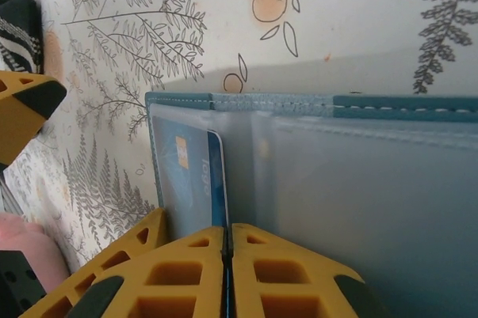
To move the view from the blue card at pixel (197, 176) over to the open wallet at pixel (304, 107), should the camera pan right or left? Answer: right
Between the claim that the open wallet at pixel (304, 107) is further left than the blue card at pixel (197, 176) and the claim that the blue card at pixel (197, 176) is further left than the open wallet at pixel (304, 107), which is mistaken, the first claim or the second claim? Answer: the first claim
